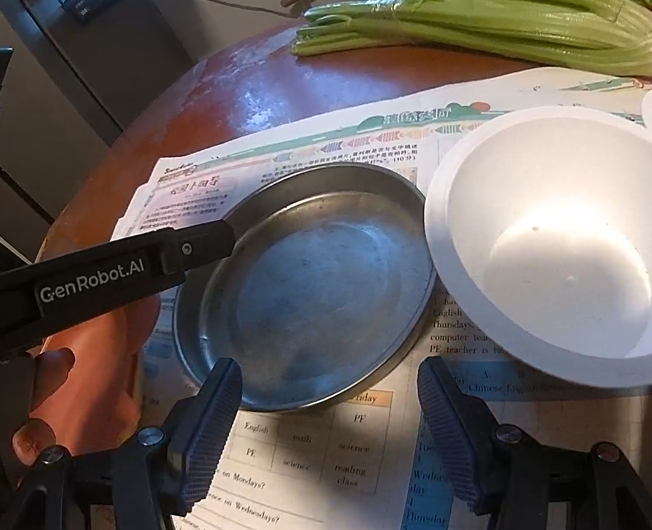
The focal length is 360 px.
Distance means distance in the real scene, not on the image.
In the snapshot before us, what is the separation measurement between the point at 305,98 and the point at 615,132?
0.883 ft

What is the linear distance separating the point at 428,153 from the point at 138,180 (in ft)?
1.04

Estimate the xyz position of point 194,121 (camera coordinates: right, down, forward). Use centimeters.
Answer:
(-16.1, -17.6, 39.2)

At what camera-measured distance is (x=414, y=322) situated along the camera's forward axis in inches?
4.80

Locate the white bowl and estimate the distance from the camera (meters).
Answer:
(569,243), 0.134 meters

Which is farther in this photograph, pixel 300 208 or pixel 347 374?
pixel 300 208

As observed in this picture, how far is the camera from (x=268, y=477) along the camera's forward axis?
0.421ft

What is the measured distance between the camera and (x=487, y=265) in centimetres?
14.4

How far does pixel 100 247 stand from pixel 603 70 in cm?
32.4

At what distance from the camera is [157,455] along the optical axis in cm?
6.9

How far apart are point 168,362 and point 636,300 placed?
236 millimetres

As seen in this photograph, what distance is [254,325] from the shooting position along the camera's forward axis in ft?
0.58

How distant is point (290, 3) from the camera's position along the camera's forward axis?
0.99 m

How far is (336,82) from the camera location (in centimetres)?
30.6

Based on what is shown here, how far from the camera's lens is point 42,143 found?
2.359ft

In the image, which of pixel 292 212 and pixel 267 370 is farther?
pixel 292 212

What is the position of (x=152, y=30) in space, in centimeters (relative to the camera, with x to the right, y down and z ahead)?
(-60.4, -81.4, 94.0)

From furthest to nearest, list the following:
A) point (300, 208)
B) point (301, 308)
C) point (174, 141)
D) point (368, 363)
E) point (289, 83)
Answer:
point (174, 141), point (289, 83), point (300, 208), point (301, 308), point (368, 363)
